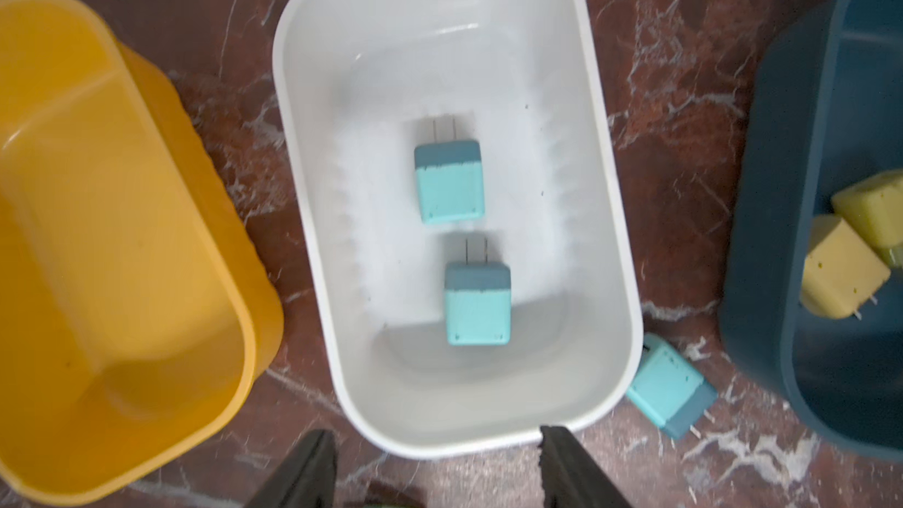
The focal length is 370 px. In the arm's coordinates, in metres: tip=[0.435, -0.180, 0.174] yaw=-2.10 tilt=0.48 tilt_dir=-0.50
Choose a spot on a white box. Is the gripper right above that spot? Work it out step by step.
White box: at (611, 230)
Spot straight below the gripper: (439, 318)
Gap right in the image ≈ 0.090 m
Gap up in the image ≈ 0.055 m
Image right, in the arm's axes = (cos(yaw), sin(yaw)) = (cos(-2.10), sin(-2.10)) = (-0.505, -0.863)
Image up, in the arm's axes = (-sin(yaw), cos(yaw)) = (0.863, -0.505)
Move = gap right · image right + gap up · image up = 0.090 · (-0.505, -0.863) + 0.055 · (0.863, -0.505) = (0.002, -0.105) m
Target = tip + move = (0.435, -0.180) + (0.002, -0.105) = (0.437, -0.285) m
Length of the move = √(0.002² + (-0.105)²) = 0.105 m
Lined up (within 0.02 m)? 0.105 ≥ 0.02, so no
